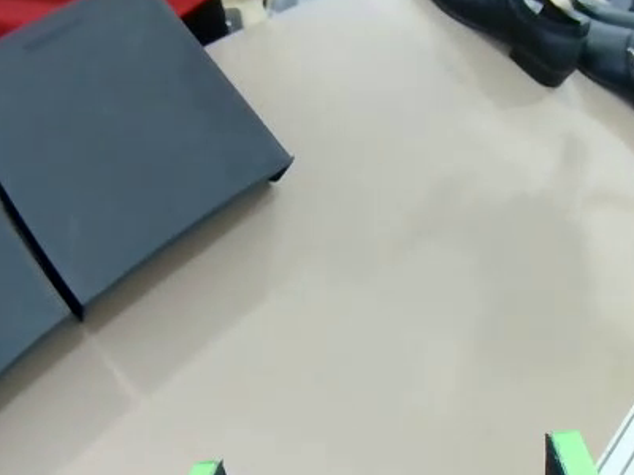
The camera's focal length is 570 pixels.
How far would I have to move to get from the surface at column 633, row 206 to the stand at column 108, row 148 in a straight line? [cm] About 58.0 cm.
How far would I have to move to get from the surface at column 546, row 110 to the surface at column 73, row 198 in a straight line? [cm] About 55.7 cm.
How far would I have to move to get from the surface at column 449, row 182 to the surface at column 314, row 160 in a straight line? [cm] About 14.2 cm.
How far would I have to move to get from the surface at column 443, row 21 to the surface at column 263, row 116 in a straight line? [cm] About 31.1 cm.
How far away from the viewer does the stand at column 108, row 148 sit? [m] About 0.445 m.
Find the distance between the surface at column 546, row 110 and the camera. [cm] About 68.0 cm.
